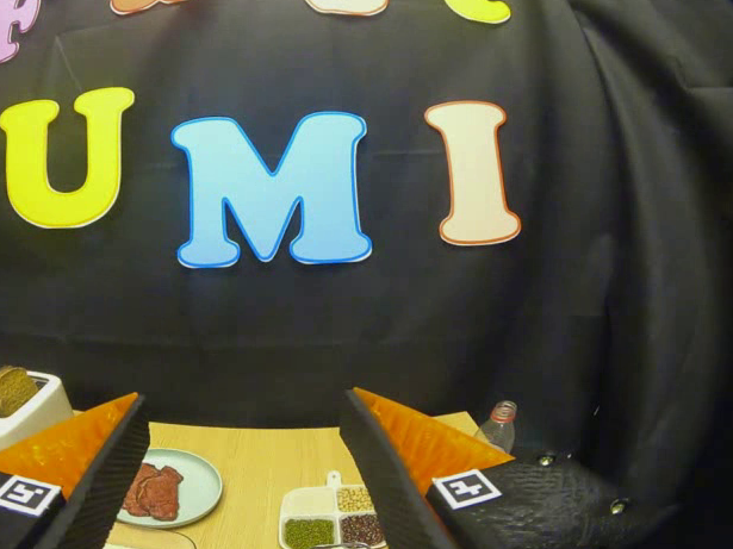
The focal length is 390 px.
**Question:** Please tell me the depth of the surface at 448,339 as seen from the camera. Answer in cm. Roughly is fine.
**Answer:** 76

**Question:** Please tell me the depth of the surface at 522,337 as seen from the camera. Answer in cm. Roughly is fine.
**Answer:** 80

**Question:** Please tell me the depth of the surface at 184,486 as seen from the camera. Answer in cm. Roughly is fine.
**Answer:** 47

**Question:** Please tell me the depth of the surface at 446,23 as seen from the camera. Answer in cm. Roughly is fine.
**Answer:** 66

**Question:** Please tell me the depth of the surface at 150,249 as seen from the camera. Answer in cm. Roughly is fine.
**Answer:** 61

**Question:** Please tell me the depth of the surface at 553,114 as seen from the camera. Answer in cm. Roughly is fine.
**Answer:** 72

